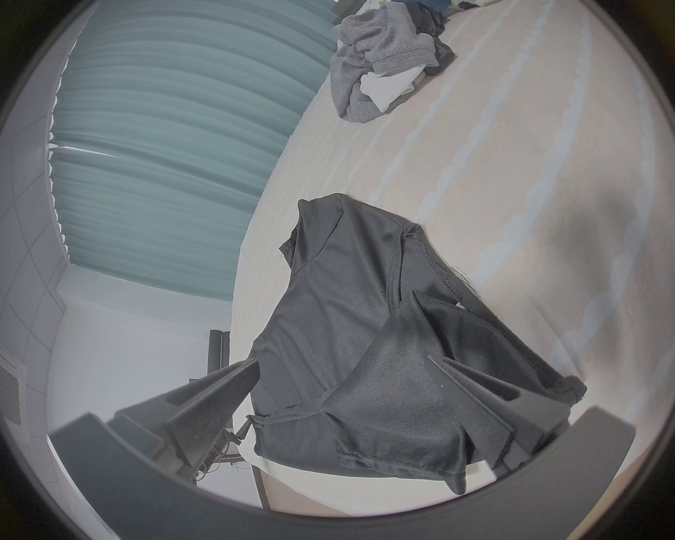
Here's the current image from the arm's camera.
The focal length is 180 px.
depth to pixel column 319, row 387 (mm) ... 217
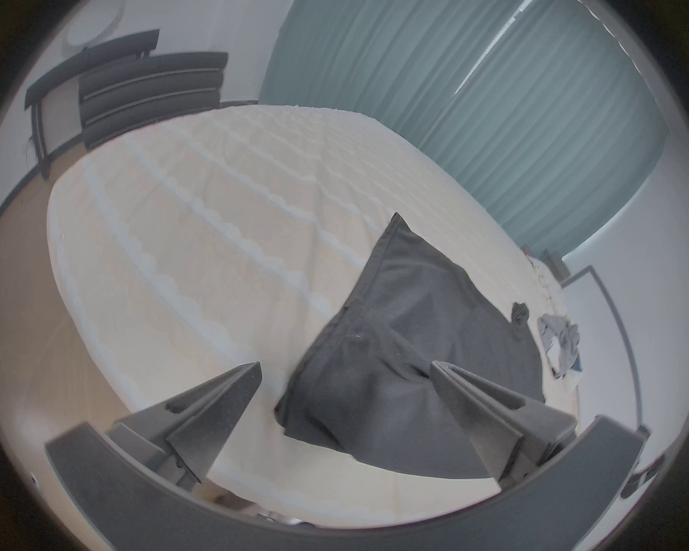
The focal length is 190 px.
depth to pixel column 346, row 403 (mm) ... 126
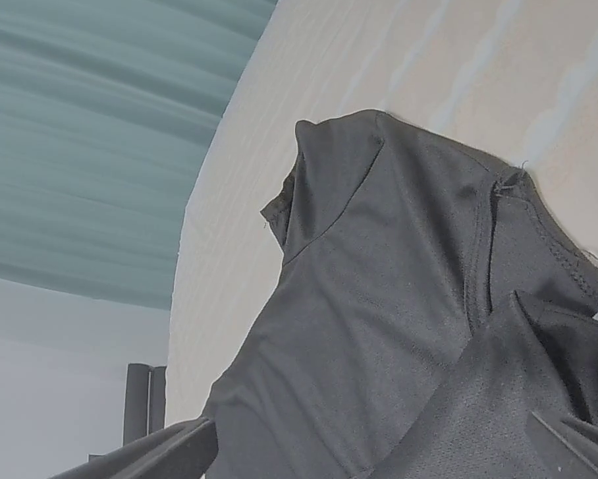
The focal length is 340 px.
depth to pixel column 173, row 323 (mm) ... 1130
